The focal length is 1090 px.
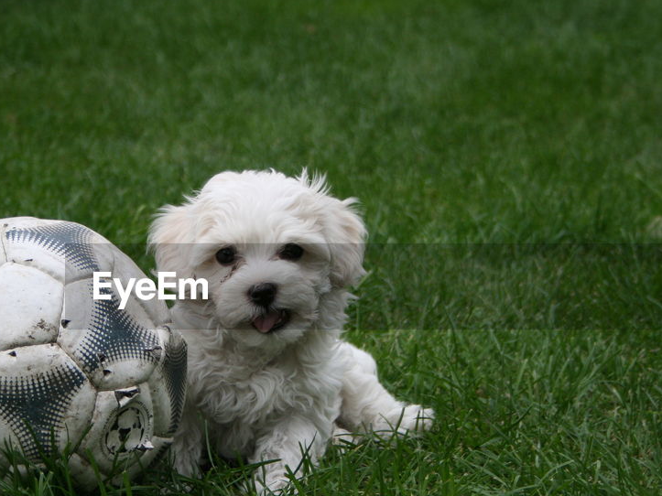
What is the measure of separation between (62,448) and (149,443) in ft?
0.67

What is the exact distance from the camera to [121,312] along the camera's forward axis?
2.28 m

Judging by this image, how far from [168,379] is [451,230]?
6.79 feet

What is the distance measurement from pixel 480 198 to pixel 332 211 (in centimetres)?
200

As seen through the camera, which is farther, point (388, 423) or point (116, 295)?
point (388, 423)

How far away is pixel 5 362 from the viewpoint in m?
2.12

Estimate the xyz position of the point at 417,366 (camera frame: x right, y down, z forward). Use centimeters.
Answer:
(25, 34, 318)

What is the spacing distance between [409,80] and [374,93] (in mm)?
325

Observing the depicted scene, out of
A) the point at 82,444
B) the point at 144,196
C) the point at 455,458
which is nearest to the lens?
the point at 82,444

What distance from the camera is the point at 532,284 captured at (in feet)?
12.4

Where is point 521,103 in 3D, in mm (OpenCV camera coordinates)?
(1024, -778, 6027)

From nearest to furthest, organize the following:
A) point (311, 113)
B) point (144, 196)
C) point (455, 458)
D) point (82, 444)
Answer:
point (82, 444) < point (455, 458) < point (144, 196) < point (311, 113)

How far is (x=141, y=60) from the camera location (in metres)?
6.65

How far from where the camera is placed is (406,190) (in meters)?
4.64

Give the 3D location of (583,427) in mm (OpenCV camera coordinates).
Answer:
(625, 447, 2748)

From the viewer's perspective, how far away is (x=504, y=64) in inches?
266

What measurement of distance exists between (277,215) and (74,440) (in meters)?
0.71

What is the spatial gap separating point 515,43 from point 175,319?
508 cm

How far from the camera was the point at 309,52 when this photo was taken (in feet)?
22.8

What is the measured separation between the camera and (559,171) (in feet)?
16.3

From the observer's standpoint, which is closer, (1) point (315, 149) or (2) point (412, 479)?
(2) point (412, 479)

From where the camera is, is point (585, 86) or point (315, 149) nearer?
point (315, 149)

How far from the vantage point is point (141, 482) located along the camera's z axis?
2400 millimetres
